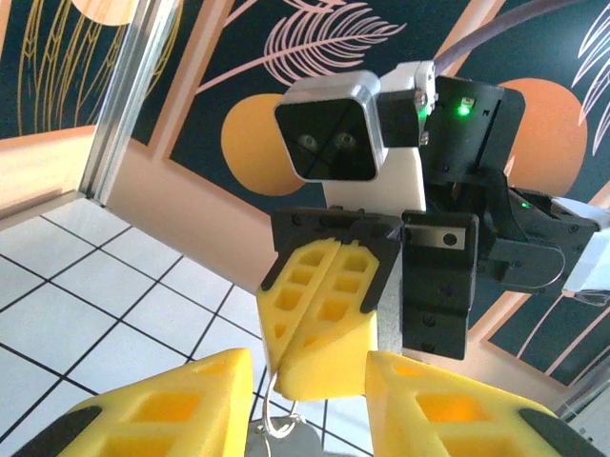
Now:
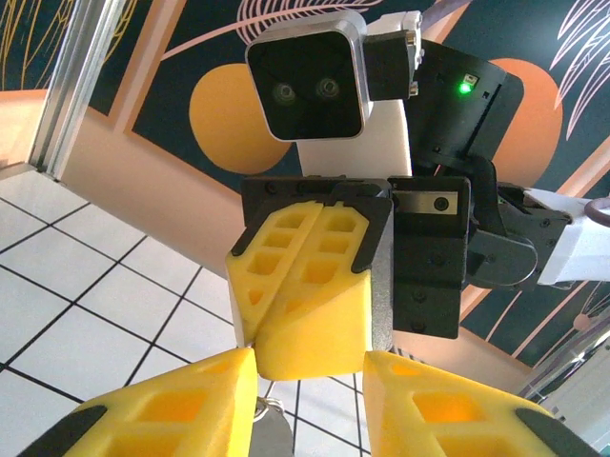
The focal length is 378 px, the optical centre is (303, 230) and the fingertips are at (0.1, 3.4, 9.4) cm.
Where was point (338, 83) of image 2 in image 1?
[354, 137]
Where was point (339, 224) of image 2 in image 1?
[353, 263]
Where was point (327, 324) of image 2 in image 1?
[338, 357]
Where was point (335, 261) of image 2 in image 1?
[348, 300]
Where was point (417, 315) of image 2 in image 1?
[427, 337]
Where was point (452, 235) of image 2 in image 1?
[460, 268]
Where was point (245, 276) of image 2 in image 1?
[271, 310]
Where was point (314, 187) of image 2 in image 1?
[335, 221]
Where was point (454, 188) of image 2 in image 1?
[462, 224]
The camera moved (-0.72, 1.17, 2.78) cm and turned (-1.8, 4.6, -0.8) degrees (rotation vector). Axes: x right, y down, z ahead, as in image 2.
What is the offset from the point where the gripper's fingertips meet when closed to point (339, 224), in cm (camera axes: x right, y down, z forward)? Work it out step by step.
Same point in image 1: (353, 263)
Lens distortion: small
Without the rotation = (353, 263) rotated by (1.8, -4.6, 0.8) degrees = (322, 251)
Disparity in y = 251 - 224 = 27 px
Pixels from centre = 251 - 230 = 21 px
Depth = (focal length * move down - pixels from centre * move ahead) / disparity = (378 * 1.17 - 21 * 2.78) / 27 = (442.26 - 58.38) / 27 = 383.88 / 27 = 14.2 cm
Right of the camera = (x - centre x) * depth / focal length = (339 - 303) * 14.2 / 378 = 1.4 cm
Down from the camera = (y - centre y) * depth / focal length = (224 - 230) * 14.2 / 378 = -0.2 cm
From the fingertips = (right, down, depth) - fingertips = (1.4, -0.2, 14.2) - (0.1, 3.4, 9.4) = (1.3, -3.6, 4.8) cm
Between the fingers? no
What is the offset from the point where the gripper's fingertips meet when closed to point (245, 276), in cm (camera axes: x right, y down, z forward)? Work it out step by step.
Same point in image 1: (271, 310)
Lens distortion: small
Without the rotation = (271, 310) rotated by (1.8, -4.6, 0.8) degrees = (239, 298)
Disparity in y = 298 - 276 = 22 px
Pixels from centre = 298 - 230 = 68 px
Depth = (focal length * move down - pixels from centre * move ahead) / disparity = (378 * 1.17 - 68 * 2.78) / 22 = (442.26 - 189.04) / 22 = 253.22 / 22 = 11.5 cm
Right of the camera = (x - centre x) * depth / focal length = (245 - 303) * 11.5 / 378 = -1.8 cm
Down from the camera = (y - centre y) * depth / focal length = (276 - 230) * 11.5 / 378 = 1.4 cm
From the fingertips = (right, down, depth) - fingertips = (-1.8, 1.4, 11.5) - (0.1, 3.4, 9.4) = (-1.9, -2.0, 2.1) cm
Between the fingers? no
